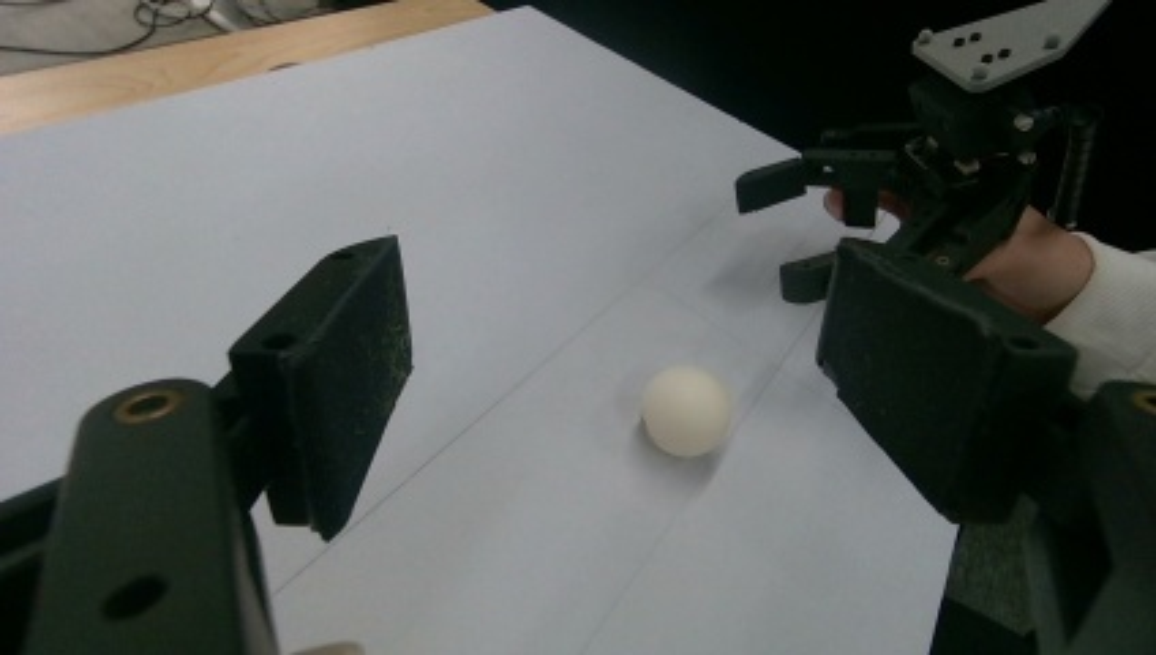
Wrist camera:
1. How much is the width of the white ball (meters)? Just the number.
0.037
